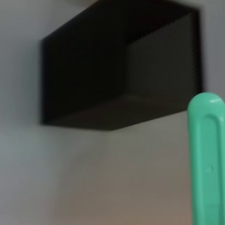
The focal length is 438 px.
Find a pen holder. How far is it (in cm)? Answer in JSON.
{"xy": [122, 62], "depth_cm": 26.7}
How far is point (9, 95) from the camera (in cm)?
33.2
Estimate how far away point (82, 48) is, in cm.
30.6
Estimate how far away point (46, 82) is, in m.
0.35
